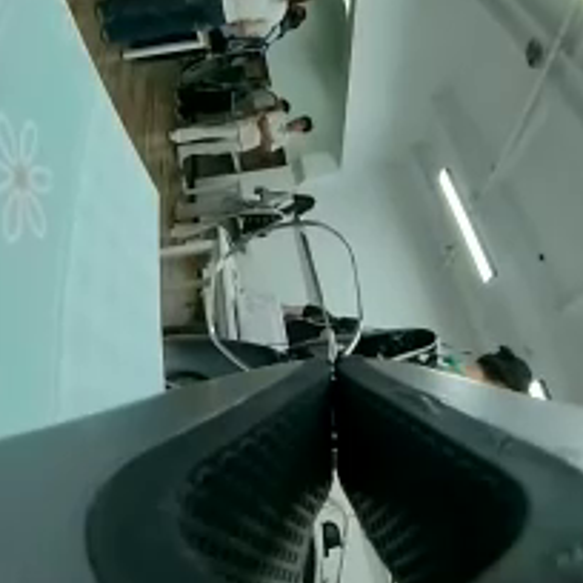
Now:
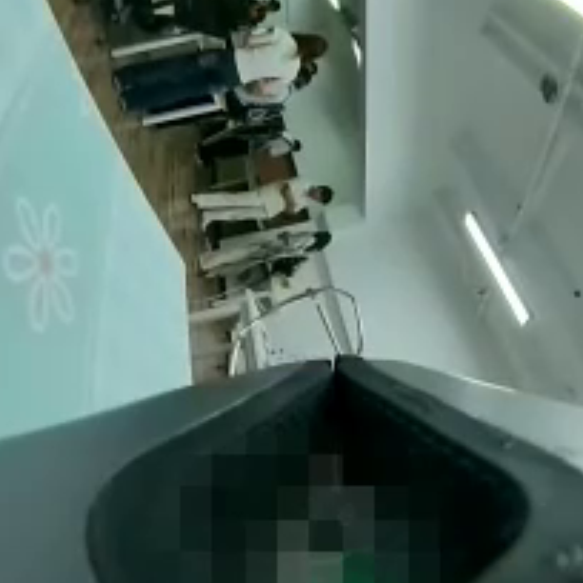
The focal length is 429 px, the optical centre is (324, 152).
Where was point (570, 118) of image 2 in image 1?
[551, 85]
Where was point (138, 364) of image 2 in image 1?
[108, 288]
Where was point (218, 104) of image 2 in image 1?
[202, 42]
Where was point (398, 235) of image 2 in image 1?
[372, 185]
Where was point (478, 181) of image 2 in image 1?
[455, 138]
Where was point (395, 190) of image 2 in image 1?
[373, 140]
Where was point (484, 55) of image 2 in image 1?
[473, 14]
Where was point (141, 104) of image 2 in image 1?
[123, 37]
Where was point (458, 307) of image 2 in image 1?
[425, 260]
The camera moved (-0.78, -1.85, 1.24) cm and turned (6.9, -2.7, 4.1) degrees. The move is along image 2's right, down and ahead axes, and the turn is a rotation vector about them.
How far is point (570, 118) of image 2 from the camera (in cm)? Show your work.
Match in image 1: (551, 85)
Lens distortion: too large to triangulate
Depth by eye ≈ 306.1 cm
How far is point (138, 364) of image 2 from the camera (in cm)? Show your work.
Match in image 1: (108, 288)
Lens distortion: too large to triangulate
Depth by eye ≈ 60.8 cm
